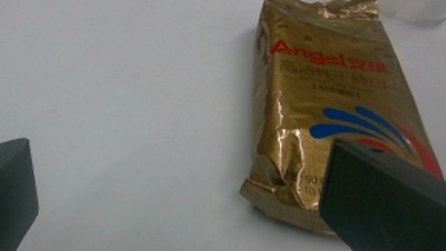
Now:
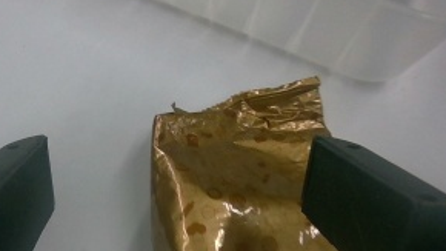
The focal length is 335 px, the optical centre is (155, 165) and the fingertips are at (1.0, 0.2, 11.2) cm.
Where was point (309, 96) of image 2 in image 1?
[369, 3]
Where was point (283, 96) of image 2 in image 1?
[351, 3]
